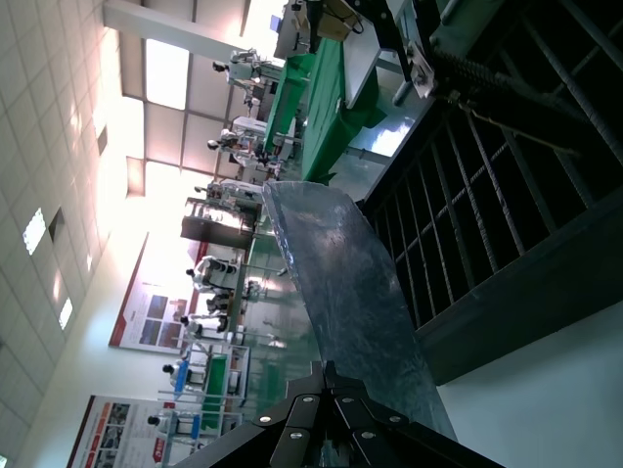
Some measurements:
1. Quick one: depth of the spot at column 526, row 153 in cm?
Approx. 37.2 cm.
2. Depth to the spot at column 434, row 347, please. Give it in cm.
Approx. 43.5 cm.
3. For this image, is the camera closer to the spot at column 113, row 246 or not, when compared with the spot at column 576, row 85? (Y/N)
N.
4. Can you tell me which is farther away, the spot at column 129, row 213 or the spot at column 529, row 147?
The spot at column 129, row 213.
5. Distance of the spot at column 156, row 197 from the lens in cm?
Approx. 858.7 cm.
